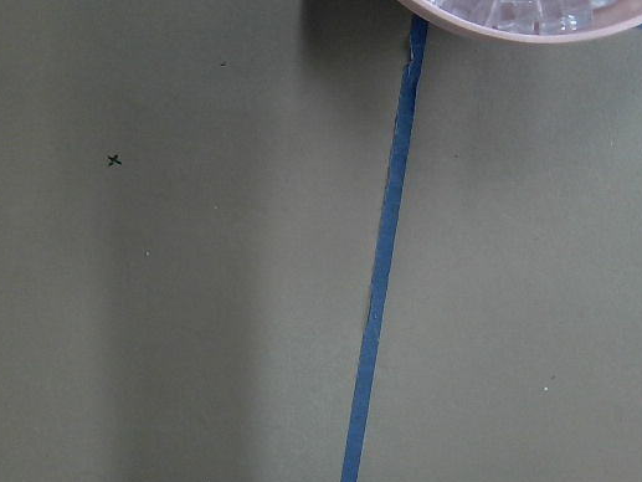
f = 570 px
camera to pixel x=39, y=232 distance pls
A. 349 millimetres
B. 498 millimetres
=> A.
Give me the direct distance from pixel x=21, y=8 to pixel x=278, y=480.
A. 321 millimetres
B. 540 millimetres
=> A.
Camera-to-pixel x=303, y=36 range?
A. 178 millimetres
B. 96 millimetres
C. 331 millimetres
=> C.
Is it more than 200 millimetres from the camera to pixel x=289, y=103?
A. No
B. Yes
=> B.
distance camera pixel x=157, y=183
A. 343 millimetres
B. 169 millimetres
=> A.
please estimate depth for pixel x=548, y=71
A. 32 millimetres
B. 330 millimetres
C. 151 millimetres
D. 69 millimetres
=> B.
distance pixel x=548, y=71 and pixel x=289, y=103
A. 98 millimetres
B. 153 millimetres
C. 236 millimetres
=> B.
